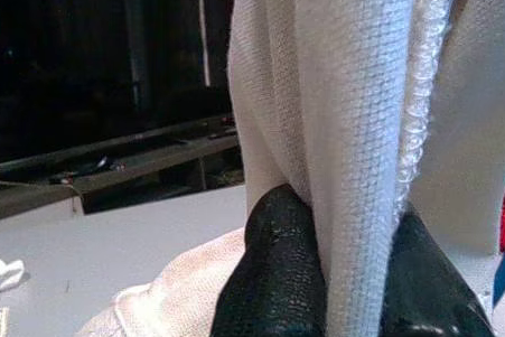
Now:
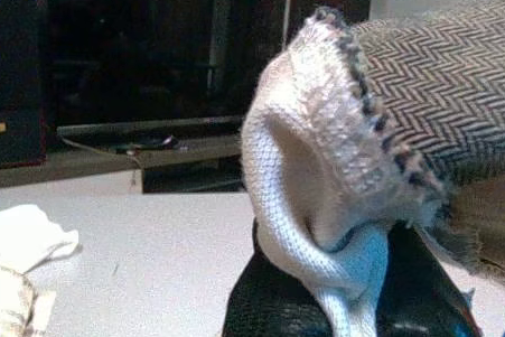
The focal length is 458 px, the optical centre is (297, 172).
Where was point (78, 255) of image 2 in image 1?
[26, 282]
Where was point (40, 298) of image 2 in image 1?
out of view
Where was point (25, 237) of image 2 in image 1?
out of view
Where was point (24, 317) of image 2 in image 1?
out of view
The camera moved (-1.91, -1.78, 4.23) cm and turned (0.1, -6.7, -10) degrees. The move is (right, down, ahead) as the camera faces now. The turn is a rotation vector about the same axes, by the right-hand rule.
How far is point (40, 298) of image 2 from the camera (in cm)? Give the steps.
Match in image 1: out of view, so can't triangulate
Depth by eye: about 30.1 cm
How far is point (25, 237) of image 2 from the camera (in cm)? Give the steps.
Match in image 1: out of view, so can't triangulate
Depth by eye: about 55.7 cm
